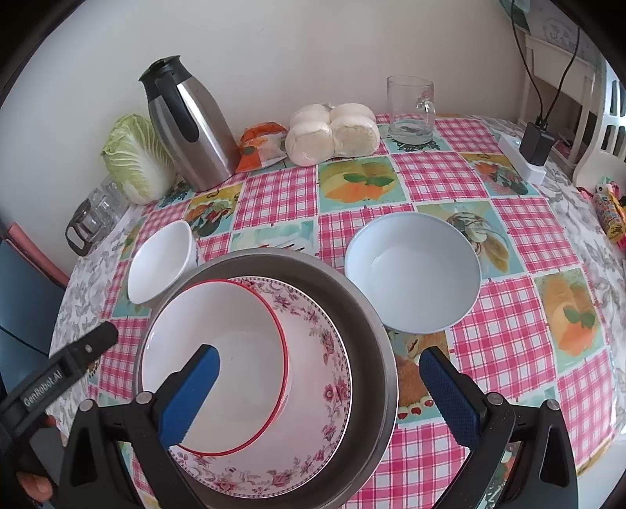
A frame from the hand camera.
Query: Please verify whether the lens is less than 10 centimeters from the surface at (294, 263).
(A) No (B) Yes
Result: (A)
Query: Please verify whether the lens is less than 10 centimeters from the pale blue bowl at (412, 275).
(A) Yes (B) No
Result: (B)
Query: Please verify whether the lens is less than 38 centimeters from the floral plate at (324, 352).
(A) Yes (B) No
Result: (A)
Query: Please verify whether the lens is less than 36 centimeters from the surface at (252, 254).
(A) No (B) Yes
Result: (B)
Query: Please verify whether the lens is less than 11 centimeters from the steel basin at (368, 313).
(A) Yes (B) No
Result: (B)
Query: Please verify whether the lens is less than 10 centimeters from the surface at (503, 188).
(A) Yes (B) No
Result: (B)
